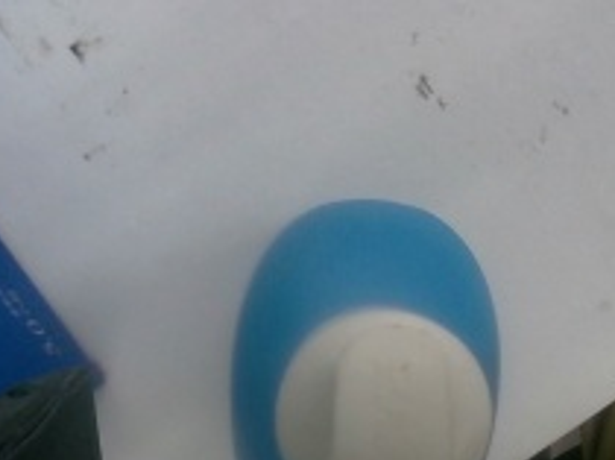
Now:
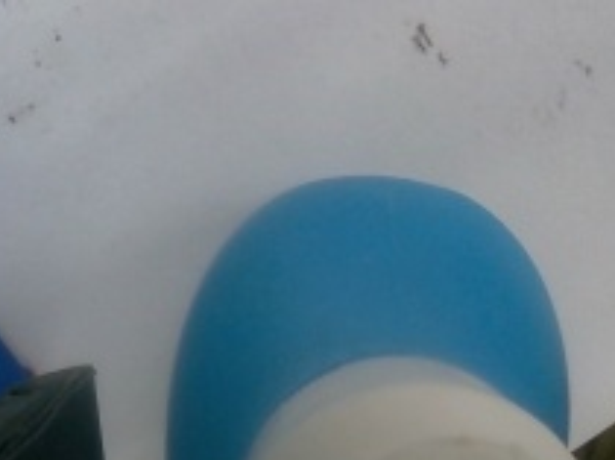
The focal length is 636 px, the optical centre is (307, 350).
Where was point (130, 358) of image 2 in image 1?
[179, 354]
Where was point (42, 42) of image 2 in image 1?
[112, 95]
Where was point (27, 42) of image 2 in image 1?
[101, 95]
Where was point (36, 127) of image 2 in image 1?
[106, 163]
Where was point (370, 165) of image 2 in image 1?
[381, 192]
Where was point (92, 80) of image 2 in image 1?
[152, 125]
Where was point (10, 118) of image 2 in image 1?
[85, 157]
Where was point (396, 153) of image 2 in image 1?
[403, 182]
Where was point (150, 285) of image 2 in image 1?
[197, 293]
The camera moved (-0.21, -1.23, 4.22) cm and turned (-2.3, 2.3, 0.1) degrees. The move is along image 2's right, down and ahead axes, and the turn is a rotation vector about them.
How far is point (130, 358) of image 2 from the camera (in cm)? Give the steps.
Match in image 1: (179, 354)
Lens distortion: small
Corrected for the turn = (179, 354) rotated by (2.3, -2.3, -0.1) degrees = (152, 329)
Shift in y = 329 - 358 = -29 px
Pixels from centre = 329 - 350 = -21 px
Depth = (focal length × move down - pixels from centre × move ahead) / shift = (636 × (-1.23) - (-21) × 4.22) / (-29) = (-782.28 - (-88.62)) / (-29) = -693.66 / (-29) = 23.9 cm
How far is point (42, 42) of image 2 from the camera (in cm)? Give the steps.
Match in image 1: (112, 95)
Lens distortion: small
Corrected for the turn = (112, 95) rotated by (2.3, -2.3, -0.1) degrees = (80, 62)
Shift in x = 80 - 42 = 38 px
Pixels from centre = 80 - 307 = -227 px
Depth = (focal length × move right - pixels from centre × move ahead) / shift = (636 × (-0.21) - (-227) × 4.22) / 38 = (-133.56 - (-957.94)) / 38 = 824.38 / 38 = 21.7 cm
